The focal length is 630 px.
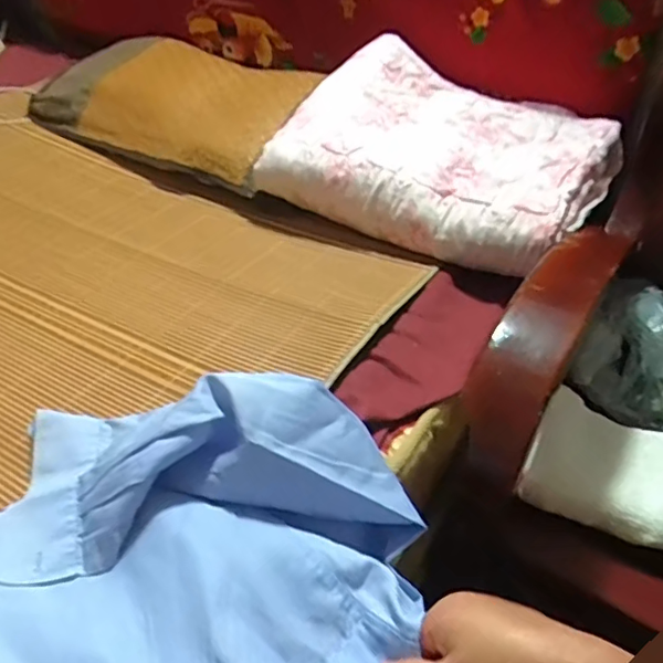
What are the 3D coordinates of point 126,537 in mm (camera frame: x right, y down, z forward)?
(-158, 159, 482)

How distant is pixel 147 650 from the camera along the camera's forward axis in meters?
0.419

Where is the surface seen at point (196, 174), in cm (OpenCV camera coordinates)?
(-21.8, -25.3, 100.7)

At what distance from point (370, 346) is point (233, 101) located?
1.940 ft

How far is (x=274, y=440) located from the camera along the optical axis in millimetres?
500

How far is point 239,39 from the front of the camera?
1.247 m

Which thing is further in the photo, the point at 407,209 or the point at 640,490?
the point at 407,209

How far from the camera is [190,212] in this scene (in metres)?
0.952

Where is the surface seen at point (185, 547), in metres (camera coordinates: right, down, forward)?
(-0.110, 0.162, 0.469)

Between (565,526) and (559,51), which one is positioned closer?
(565,526)

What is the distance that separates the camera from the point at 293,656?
0.426 m

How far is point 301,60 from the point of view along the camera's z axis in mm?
1188

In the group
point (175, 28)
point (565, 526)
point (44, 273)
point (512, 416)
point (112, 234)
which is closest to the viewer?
point (512, 416)

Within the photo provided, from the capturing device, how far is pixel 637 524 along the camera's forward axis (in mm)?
635

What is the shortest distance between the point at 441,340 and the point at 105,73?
2.878ft

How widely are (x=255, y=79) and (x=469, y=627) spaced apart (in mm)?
971

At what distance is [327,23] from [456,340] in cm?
71.0

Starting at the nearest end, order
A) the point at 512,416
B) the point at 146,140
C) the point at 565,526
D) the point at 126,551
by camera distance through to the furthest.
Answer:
the point at 126,551
the point at 512,416
the point at 565,526
the point at 146,140

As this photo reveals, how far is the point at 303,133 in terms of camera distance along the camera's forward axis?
908 millimetres

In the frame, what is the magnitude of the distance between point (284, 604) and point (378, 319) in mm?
341

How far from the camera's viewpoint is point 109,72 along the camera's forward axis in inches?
46.43

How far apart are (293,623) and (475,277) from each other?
1.696ft

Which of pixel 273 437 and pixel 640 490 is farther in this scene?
pixel 640 490
